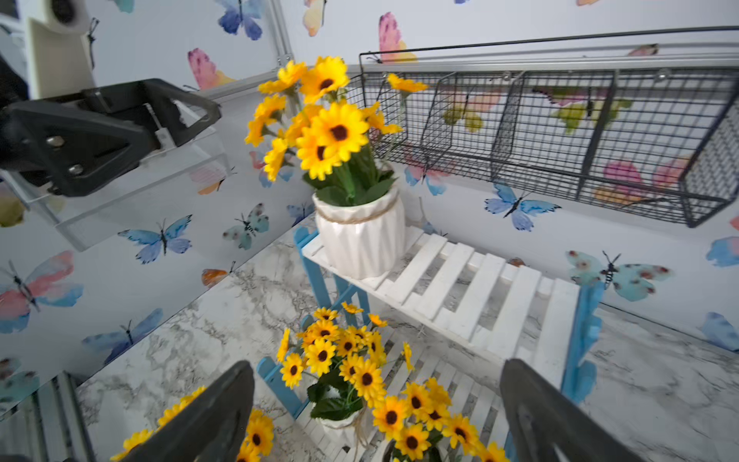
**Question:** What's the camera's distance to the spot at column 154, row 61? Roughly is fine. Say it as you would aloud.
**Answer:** twenty-one inches

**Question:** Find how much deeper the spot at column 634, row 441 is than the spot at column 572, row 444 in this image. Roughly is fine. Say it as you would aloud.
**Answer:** twelve inches

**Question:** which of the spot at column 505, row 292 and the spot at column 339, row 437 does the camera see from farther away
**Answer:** the spot at column 339, row 437

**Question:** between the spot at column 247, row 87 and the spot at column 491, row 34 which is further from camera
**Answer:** the spot at column 247, row 87

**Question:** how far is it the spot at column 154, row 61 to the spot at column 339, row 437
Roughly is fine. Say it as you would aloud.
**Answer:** twenty-nine inches

